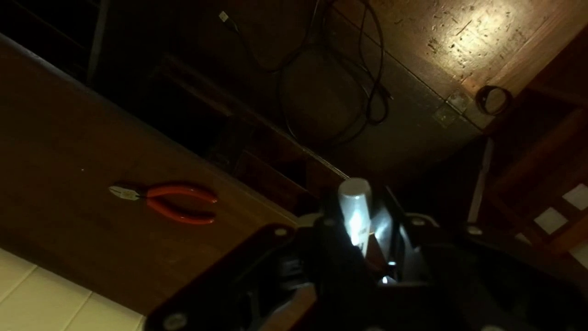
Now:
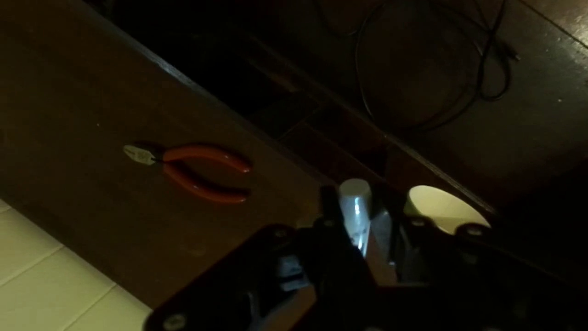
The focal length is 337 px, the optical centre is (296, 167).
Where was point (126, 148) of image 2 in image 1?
[112, 188]
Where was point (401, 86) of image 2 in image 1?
[314, 113]
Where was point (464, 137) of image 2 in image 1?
[360, 149]
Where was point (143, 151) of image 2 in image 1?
[128, 191]
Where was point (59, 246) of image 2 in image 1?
[31, 269]
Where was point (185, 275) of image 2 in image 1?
[160, 278]
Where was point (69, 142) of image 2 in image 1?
[51, 184]
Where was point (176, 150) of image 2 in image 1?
[157, 189]
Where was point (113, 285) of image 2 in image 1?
[90, 294]
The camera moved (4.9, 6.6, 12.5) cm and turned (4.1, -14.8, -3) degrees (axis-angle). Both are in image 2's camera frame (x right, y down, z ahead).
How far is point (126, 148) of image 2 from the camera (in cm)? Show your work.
Match in image 1: (112, 188)
Lens distortion: small
Corrected for the turn = (112, 188) rotated by (-4.1, 14.8, 3) degrees = (211, 203)
Shift in x = 211 − 126 = 85 px
Pixels from centre = 211 − 296 = -85 px
Depth = (focal length × move right − pixels from centre × move ahead) / shift = (337 × 4.9 − (-85) × 12.5) / 85 = (1651.3 − (-1062.5)) / 85 = 2713.8 / 85 = 31.9 cm
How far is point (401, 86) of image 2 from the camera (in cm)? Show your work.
Match in image 1: (314, 113)
Lens distortion: small
Corrected for the turn = (314, 113) rotated by (-4.1, 14.8, 3) degrees = (406, 139)
Shift in y = 139 − 86 = 53 px
Pixels from centre = 139 − 167 = -28 px
Depth = (focal length × move down − pixels from centre × move ahead) / shift = (337 × 6.6 − (-28) × 12.5) / 53 = (2224.2 − (-350)) / 53 = 2574.2 / 53 = 48.6 cm
